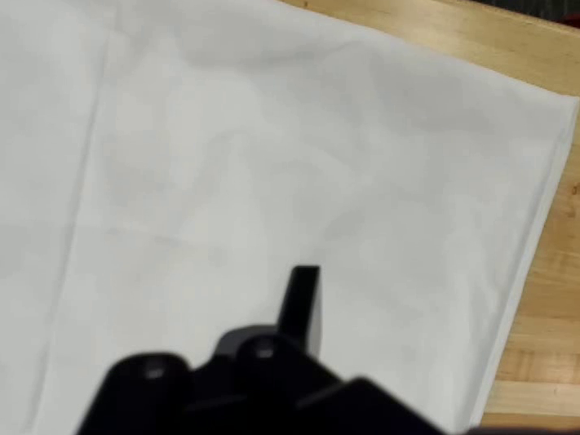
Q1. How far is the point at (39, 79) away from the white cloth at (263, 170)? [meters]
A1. 0.132 meters

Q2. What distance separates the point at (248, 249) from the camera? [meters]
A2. 0.390 meters

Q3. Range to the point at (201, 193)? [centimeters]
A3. 38.1 centimeters

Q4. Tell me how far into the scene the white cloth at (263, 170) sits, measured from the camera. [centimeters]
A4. 38.3 centimeters

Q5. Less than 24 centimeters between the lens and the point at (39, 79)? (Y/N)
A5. N

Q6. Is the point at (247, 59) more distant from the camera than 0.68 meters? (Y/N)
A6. N

